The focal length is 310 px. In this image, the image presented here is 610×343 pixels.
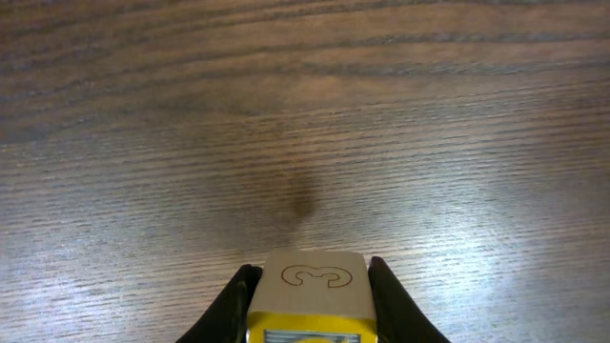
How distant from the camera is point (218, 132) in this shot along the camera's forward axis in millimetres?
106

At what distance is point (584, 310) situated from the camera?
0.138m

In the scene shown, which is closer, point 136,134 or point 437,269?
point 136,134

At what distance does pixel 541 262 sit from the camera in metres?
0.129

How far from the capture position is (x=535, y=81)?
10.6 cm

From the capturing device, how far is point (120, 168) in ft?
0.355

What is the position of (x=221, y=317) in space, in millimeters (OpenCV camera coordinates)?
(-17, 30, 65)

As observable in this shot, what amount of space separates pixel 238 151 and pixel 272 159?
1.2 cm

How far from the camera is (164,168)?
109 millimetres

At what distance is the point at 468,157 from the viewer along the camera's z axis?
11.3 cm

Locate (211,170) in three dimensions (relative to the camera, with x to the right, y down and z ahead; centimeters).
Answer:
(-3.3, -0.1, 10.9)

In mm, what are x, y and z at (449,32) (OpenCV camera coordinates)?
(47, -46, 100)

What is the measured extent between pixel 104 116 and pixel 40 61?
0.024 m

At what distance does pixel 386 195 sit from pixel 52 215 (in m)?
0.123

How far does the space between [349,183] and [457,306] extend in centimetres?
7.5

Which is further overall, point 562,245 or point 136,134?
point 562,245

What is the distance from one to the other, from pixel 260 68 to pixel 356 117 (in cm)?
3.6

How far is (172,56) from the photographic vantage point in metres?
0.099

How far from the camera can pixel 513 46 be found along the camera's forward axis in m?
0.102

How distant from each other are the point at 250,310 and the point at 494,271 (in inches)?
4.23
